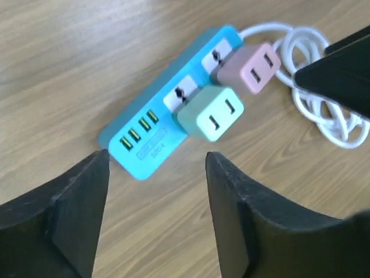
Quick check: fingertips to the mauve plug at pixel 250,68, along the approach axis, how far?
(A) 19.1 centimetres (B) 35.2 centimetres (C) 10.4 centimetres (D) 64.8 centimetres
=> C
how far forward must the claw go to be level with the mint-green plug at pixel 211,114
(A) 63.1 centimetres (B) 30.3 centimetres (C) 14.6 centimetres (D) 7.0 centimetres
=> D
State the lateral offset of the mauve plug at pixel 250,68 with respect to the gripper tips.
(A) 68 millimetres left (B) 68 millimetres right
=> B
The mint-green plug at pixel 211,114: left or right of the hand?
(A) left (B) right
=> B
